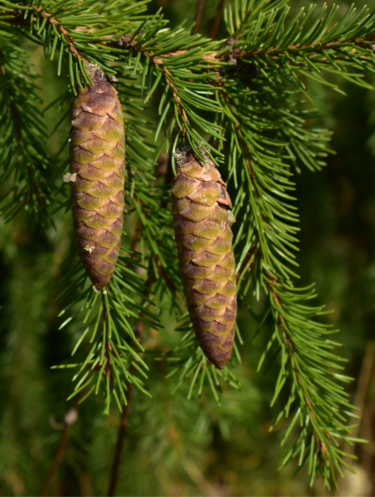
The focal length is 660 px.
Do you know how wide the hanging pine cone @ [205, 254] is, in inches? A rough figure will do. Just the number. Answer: 1
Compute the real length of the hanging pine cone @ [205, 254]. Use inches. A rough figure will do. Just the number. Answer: 4
